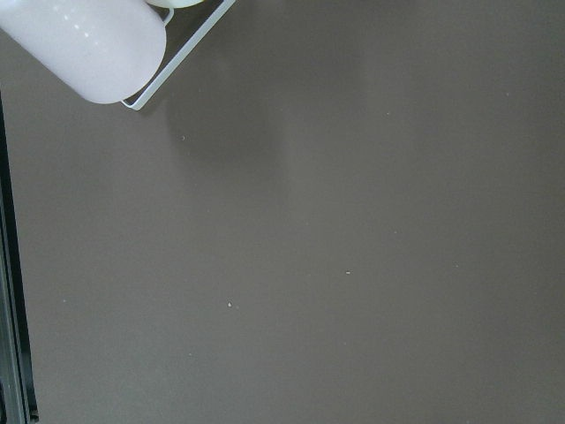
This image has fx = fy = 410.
From where this photo was taken, how far away is the spot at (473, 319) in centimeters?
=> 35.6 cm
What's the depth of the spot at (255, 371) in this frame in centimeters?
=> 37.1 cm
Quick one: depth of the spot at (499, 117) in centimeters?
=> 34.1 cm
What's the distance from my viewpoint to the spot at (91, 299) in centimeters?
=> 37.5 cm
Camera distance of the spot at (317, 24) in centimeters?
=> 34.4 cm
